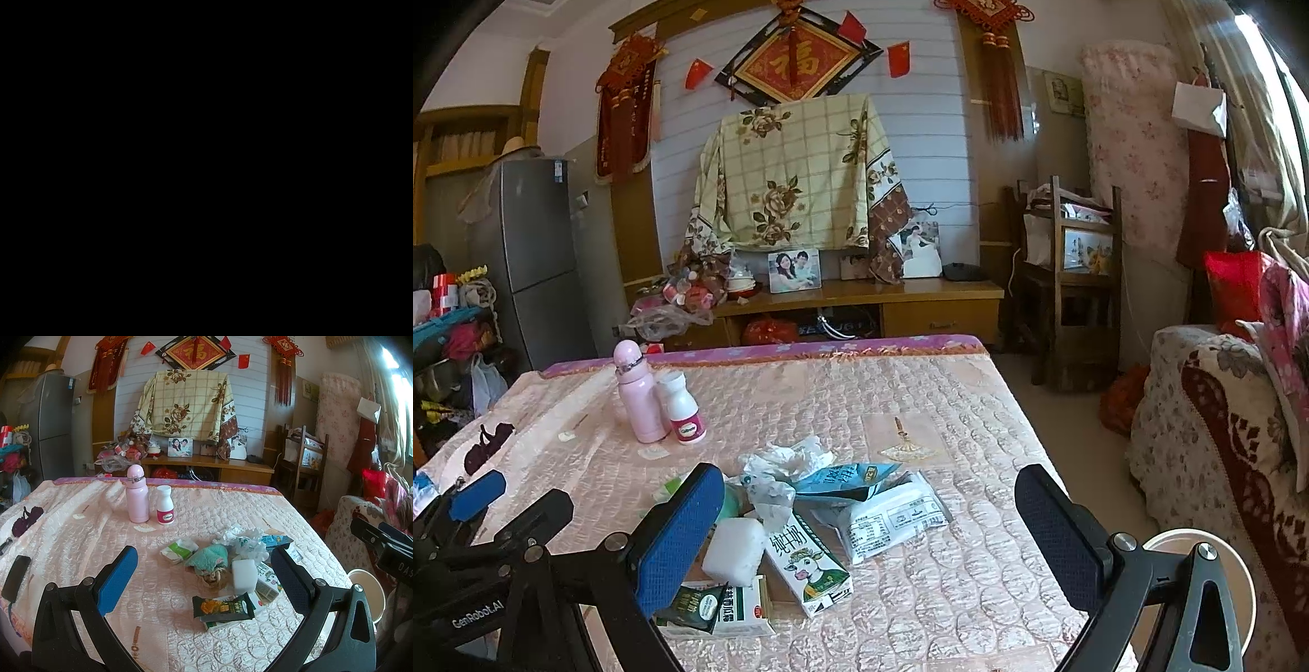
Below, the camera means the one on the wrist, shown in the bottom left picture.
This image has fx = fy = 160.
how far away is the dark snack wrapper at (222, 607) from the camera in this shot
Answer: 0.190 meters.
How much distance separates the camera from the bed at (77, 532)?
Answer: 0.357 meters.
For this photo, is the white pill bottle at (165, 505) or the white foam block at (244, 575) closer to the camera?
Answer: The white foam block.
